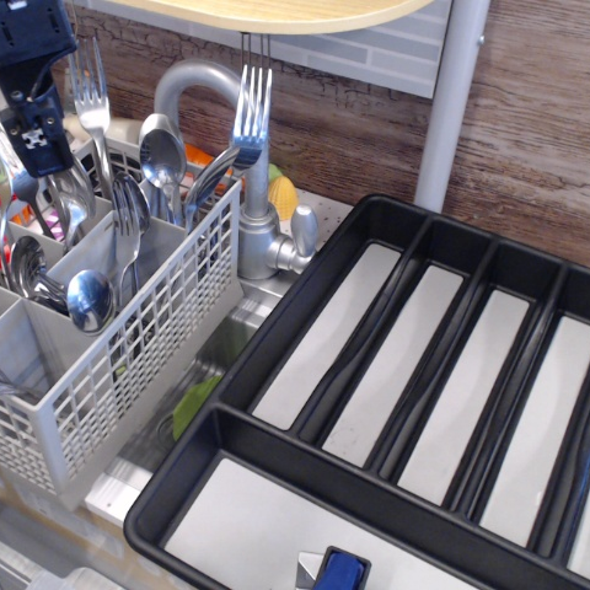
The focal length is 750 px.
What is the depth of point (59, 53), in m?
0.40
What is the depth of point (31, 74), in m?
0.39
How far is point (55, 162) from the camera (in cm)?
43.3
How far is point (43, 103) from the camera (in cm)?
39.9
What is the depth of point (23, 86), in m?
0.39
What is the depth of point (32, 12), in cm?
38.2
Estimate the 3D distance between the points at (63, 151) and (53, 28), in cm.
6.6
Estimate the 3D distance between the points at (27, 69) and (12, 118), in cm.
2.7
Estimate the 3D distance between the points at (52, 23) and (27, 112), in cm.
4.8
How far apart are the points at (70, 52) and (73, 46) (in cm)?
0.4
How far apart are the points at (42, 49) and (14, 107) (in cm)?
4.2
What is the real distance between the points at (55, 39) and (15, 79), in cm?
3.1
